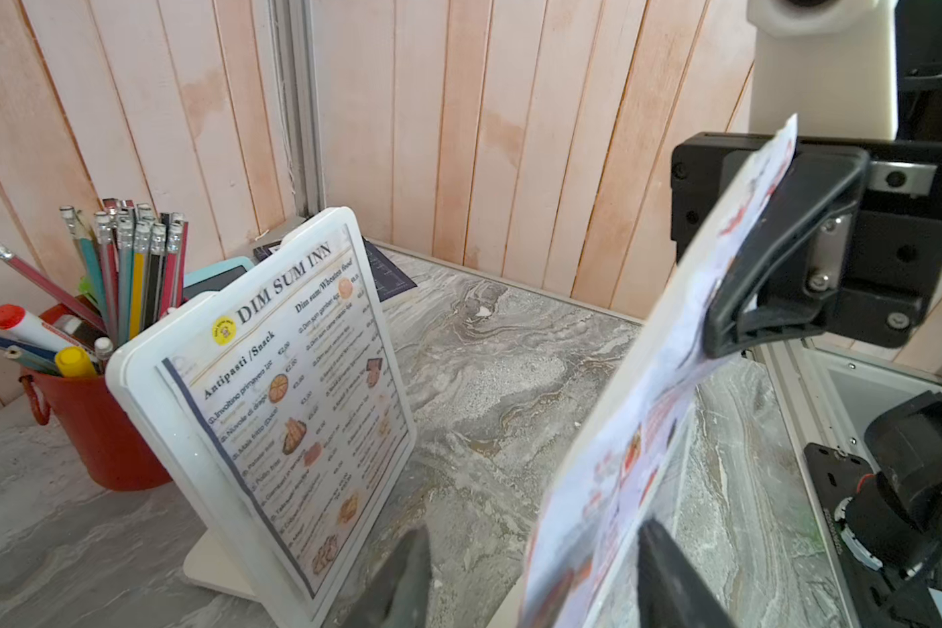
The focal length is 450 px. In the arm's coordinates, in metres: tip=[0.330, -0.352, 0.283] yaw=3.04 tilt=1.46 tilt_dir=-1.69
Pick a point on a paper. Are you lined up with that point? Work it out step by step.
Paper: pixel (604, 467)
Going straight down, the gripper lands at: (533, 541)
Gap right in the picture ≈ 0.011 m
Gap up in the picture ≈ 0.004 m
Picture right, in the arm's axes = (cos(yaw), sin(yaw)) = (cos(3.04), sin(3.04)) = (-0.995, 0.101)
Picture up, in the arm's axes = (-sin(yaw), cos(yaw)) = (-0.101, -0.995)
Move = gap right × picture right + gap up × picture up = 0.011 × (-0.995, 0.101) + 0.004 × (-0.101, -0.995) = (-0.011, -0.003) m
Target = tip + move = (0.330, -0.352) + (-0.011, -0.003) = (0.319, -0.355) m
Length of the move = √((-0.011)² + (-0.003)²) = 0.011 m
Lined up (within 0.02 m)? 0.011 < 0.02, so yes
